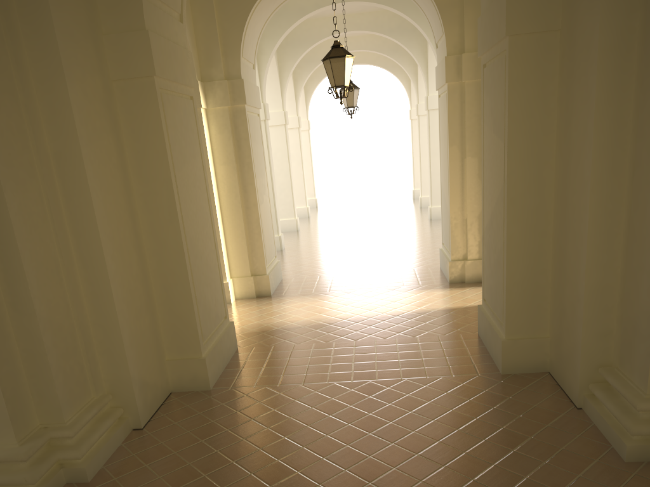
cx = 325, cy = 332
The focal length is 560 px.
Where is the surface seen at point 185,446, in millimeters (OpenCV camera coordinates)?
(-1396, 1143, 5570)

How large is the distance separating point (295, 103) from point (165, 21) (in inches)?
656

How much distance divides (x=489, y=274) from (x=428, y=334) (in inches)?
53.4

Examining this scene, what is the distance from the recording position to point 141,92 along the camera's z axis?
5.85m

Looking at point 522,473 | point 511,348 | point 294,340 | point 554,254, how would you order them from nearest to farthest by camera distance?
point 522,473 → point 554,254 → point 511,348 → point 294,340

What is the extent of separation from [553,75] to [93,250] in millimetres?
4847

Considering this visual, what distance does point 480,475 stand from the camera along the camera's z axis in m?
4.63

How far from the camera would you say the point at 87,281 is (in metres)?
5.52

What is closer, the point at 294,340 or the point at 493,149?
the point at 493,149

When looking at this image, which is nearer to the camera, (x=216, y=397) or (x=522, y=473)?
(x=522, y=473)

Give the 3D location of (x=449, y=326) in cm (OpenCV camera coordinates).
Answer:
(187, -9, 833)

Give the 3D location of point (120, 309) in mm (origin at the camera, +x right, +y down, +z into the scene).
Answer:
(-2092, -235, 5681)

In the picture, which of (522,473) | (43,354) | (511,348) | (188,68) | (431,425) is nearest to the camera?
(522,473)

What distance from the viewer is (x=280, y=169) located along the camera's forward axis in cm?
1911

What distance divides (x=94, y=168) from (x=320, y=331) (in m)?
4.24

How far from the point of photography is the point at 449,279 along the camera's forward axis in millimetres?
10733

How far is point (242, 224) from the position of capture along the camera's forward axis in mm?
10641

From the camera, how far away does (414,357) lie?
727 cm

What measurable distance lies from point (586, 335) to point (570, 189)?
1411mm

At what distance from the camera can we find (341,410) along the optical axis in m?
6.00

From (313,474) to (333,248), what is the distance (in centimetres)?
1139

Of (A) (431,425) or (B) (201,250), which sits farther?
(B) (201,250)

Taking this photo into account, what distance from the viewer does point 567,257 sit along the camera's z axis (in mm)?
5584
